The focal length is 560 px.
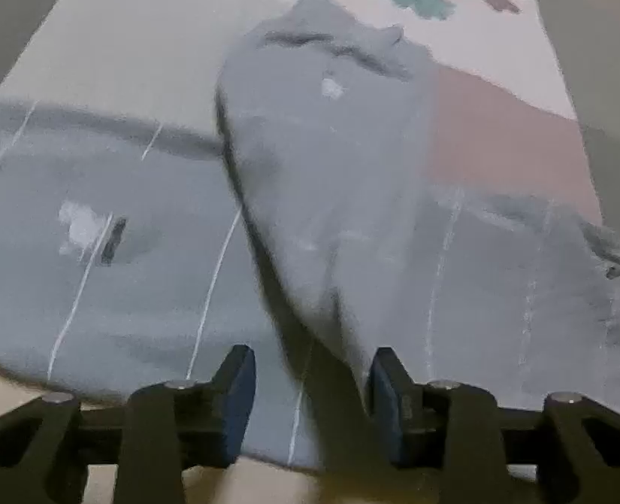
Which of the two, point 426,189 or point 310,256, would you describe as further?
point 426,189

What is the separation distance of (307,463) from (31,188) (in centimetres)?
14.7

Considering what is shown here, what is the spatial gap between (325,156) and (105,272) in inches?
4.18

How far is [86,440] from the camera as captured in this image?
0.09 metres

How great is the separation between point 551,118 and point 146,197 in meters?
0.29

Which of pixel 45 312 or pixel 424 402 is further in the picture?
pixel 45 312

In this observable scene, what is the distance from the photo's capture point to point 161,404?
96mm

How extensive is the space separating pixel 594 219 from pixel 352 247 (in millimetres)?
194

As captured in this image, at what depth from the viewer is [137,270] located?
0.661 feet

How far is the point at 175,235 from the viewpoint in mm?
214

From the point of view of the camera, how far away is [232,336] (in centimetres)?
20.3

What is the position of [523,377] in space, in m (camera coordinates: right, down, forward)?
(0.096, 0.057, 0.237)

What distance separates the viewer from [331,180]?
9.27 inches

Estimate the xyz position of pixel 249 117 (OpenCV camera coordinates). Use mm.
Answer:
(-27, -59, 243)

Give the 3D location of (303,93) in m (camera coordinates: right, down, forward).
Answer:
(-0.003, -0.076, 0.264)

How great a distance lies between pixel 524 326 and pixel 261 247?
0.13 meters

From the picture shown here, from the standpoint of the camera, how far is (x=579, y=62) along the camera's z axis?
1.416 ft

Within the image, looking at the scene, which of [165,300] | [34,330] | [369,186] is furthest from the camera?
[369,186]

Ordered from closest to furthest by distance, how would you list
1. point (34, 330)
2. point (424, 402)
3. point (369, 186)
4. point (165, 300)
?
point (424, 402) < point (34, 330) < point (165, 300) < point (369, 186)

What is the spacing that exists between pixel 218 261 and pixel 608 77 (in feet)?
1.35

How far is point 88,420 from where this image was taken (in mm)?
93

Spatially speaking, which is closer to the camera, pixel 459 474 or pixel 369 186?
pixel 459 474

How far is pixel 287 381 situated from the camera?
0.20m
